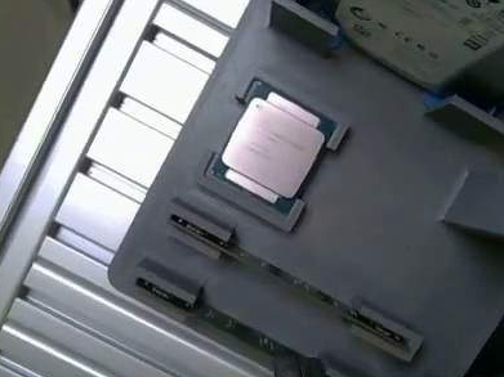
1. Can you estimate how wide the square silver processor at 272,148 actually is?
roughly 4.2 cm
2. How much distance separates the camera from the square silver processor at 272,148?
roughly 25.6 cm
